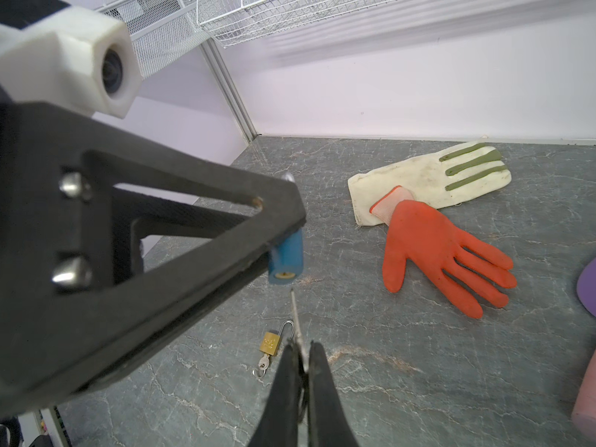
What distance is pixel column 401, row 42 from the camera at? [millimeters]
456mm
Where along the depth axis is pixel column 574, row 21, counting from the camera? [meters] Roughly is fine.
0.33m
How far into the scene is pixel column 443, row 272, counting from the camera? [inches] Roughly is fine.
13in
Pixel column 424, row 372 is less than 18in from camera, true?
Yes
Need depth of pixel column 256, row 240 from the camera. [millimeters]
79mm
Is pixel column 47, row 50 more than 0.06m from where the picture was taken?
Yes
